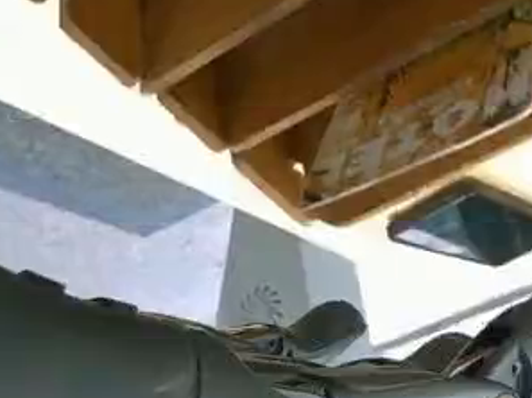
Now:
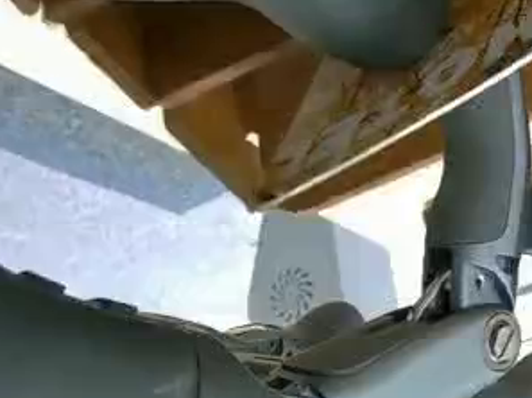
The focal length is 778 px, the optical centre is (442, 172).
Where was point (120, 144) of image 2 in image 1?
[86, 167]
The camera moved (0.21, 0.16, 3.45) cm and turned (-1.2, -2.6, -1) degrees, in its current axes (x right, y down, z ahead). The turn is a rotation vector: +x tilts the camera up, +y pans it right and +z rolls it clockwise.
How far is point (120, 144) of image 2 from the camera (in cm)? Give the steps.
Match in image 1: (86, 167)
Lens distortion: small
Corrected for the turn = (86, 167) rotated by (1.2, 2.6, 1) degrees = (128, 145)
Shift in x = 128 - 120 = 8 px, too small to triangulate
Estimated depth ~ 161.4 cm
